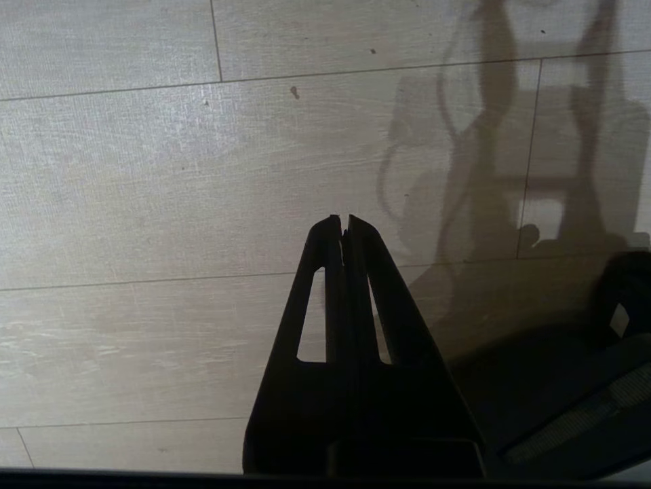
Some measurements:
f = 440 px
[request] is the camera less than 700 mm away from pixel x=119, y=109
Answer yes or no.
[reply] Yes.
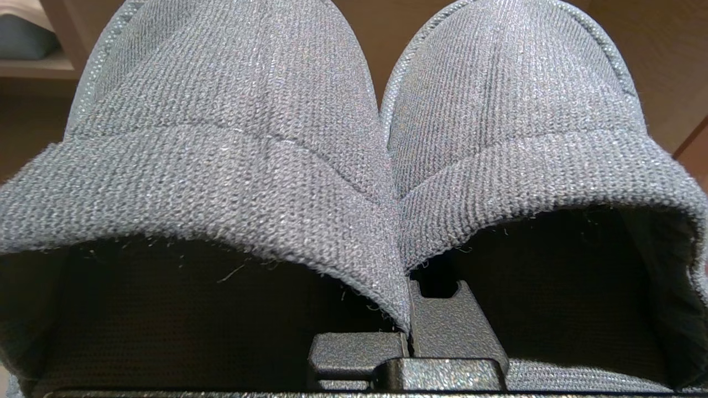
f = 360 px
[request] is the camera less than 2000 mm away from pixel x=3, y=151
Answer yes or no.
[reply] Yes.
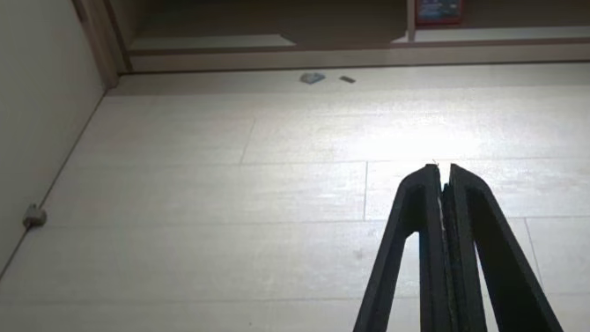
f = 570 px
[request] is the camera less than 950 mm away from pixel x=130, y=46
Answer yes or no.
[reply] No.
